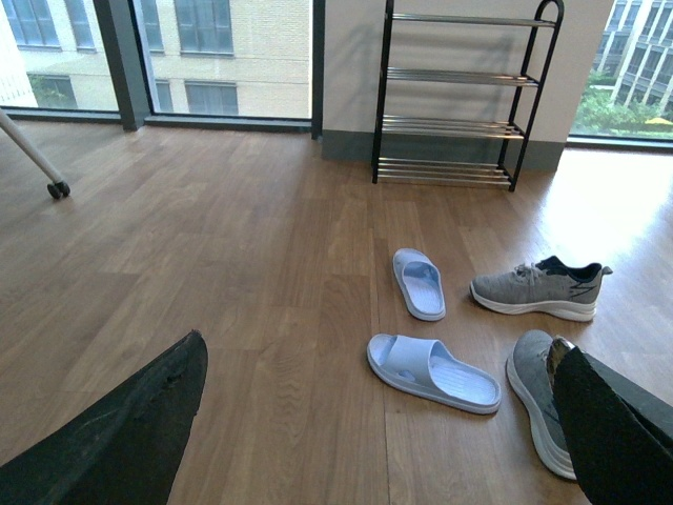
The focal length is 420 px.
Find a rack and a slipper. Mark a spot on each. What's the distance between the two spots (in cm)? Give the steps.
Rack: at (393, 168), depth: about 162.2 cm
Slipper: at (419, 367), depth: about 68.3 cm
Gap across the image: about 52.9 cm
Depth gap = 162.2 - 68.3 = 93.9 cm
Total distance = sqrt(gap across the image^2 + depth gap^2) = sqrt(52.9^2 + 93.9^2) = 107.8 cm
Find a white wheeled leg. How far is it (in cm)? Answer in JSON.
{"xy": [59, 189], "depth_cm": 130.1}
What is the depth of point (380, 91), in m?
1.320
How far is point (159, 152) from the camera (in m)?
1.751
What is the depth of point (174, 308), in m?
0.872
